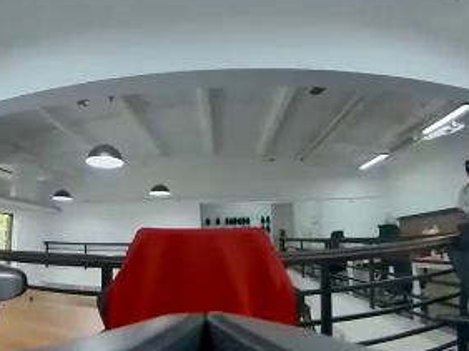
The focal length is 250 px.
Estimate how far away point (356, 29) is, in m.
1.697
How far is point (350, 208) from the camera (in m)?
6.063
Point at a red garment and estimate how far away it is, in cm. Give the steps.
Position in the image: (200, 273)
Edge pixels: (113, 278), (288, 275)
Size in pixels = sqrt((288 - 113)^2 + (278 - 275)^2) = 175 px
Physical size: about 36.4 cm
Distance = focal length * physical size / size in pixels = 250 * 36.4 / 175 = 52.0 cm
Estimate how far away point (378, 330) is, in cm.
236.0
